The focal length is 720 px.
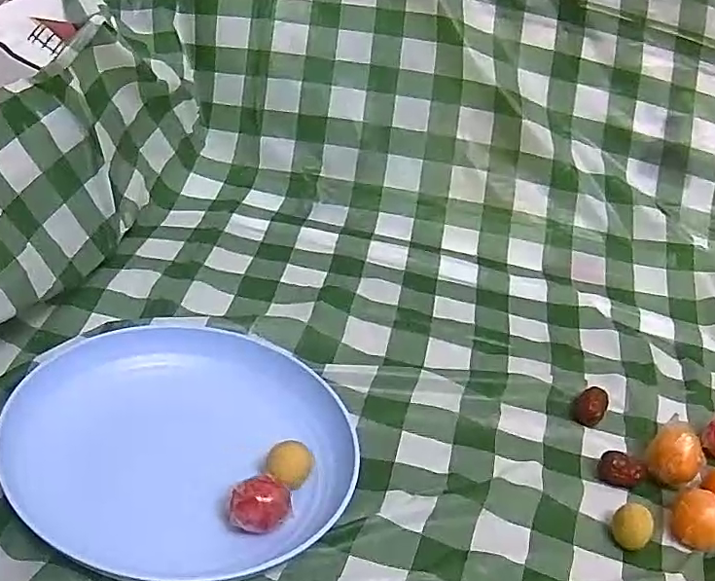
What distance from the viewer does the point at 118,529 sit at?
341 millimetres

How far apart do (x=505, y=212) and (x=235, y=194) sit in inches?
10.05

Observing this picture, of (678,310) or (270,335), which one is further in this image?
(678,310)

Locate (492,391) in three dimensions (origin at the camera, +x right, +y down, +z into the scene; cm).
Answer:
(9.6, 6.8, 50.2)

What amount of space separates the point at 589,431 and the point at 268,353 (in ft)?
0.75

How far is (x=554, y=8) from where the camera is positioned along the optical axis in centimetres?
66.6

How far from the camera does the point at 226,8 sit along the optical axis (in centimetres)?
68.4

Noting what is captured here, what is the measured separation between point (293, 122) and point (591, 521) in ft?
1.51

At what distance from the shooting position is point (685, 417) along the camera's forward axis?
51.3 centimetres

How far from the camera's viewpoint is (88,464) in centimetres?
37.2

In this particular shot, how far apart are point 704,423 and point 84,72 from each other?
0.55m

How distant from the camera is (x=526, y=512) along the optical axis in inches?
16.05

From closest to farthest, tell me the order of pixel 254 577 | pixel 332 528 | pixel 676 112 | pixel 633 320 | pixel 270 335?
1. pixel 254 577
2. pixel 332 528
3. pixel 270 335
4. pixel 633 320
5. pixel 676 112

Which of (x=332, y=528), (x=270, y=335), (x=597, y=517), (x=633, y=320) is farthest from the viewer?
(x=633, y=320)

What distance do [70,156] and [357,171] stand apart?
27.7cm

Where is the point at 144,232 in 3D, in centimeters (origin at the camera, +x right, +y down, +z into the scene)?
(-18.1, -5.3, 60.8)

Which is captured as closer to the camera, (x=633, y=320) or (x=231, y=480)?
(x=231, y=480)

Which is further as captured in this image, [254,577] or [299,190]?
[299,190]

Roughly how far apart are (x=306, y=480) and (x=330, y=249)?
0.27 m

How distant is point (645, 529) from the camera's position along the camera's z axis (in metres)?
0.39

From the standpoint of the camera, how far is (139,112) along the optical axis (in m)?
0.62

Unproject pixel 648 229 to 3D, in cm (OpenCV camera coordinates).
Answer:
(28.3, -6.7, 66.7)

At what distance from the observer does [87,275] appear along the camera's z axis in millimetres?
531
